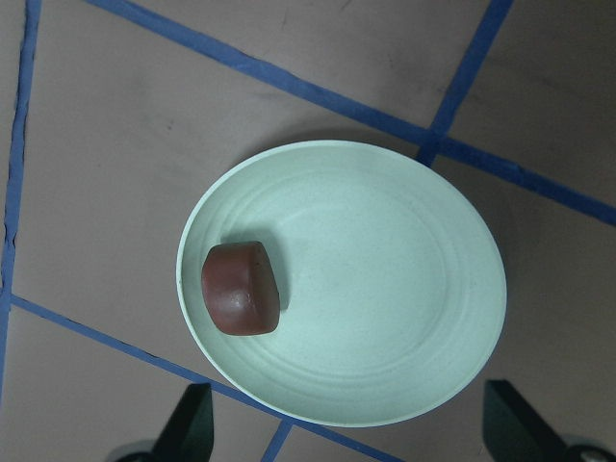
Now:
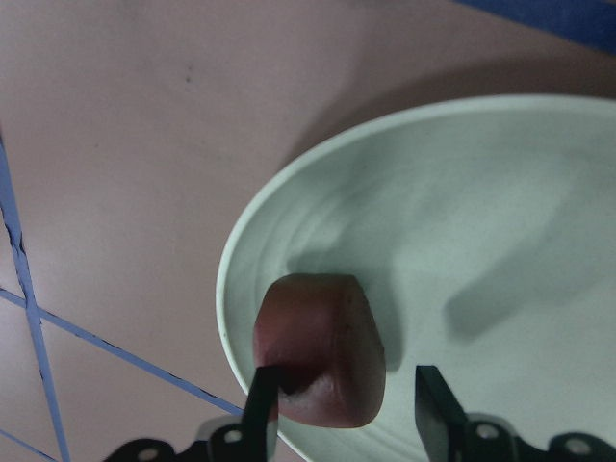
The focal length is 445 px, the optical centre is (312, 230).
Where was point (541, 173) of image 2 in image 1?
[350, 180]
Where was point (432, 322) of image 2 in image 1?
[305, 271]
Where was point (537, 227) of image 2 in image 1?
[352, 209]
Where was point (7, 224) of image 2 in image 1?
[6, 223]
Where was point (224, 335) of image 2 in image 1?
[179, 282]
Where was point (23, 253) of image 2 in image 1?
[13, 247]
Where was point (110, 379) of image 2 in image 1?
[64, 357]
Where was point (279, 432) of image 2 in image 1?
[210, 358]
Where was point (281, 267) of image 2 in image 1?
[217, 239]
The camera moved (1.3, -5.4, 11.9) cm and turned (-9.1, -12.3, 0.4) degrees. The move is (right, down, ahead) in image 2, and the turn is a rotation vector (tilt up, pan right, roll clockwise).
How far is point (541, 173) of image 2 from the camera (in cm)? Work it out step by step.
Match in image 1: (350, 180)
Lens distortion: small
Corrected for the turn = (350, 180) rotated by (9.1, 12.3, -0.4) degrees = (452, 102)
Disparity in x = 452 − 541 = -89 px
Pixels from centre = 452 − 312 = 140 px
Depth = (focal length × move right − pixels from centre × move ahead) / disparity = (445 × 1.3 − 140 × 11.9) / (-89) = (578.5 − 1666) / (-89) = -1087.5 / (-89) = 12.2 cm
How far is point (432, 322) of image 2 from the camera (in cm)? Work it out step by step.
Match in image 1: (305, 271)
Lens distortion: small
Corrected for the turn = (305, 271) rotated by (9.1, 12.3, -0.4) degrees = (402, 200)
Disparity in y = 200 − 322 = -122 px
Pixels from centre = 200 − 230 = -30 px
Depth = (focal length × move down − pixels from centre × move ahead) / disparity = (445 × (-5.4) − (-30) × 11.9) / (-122) = (-2403 − (-357)) / (-122) = -2046 / (-122) = 16.8 cm
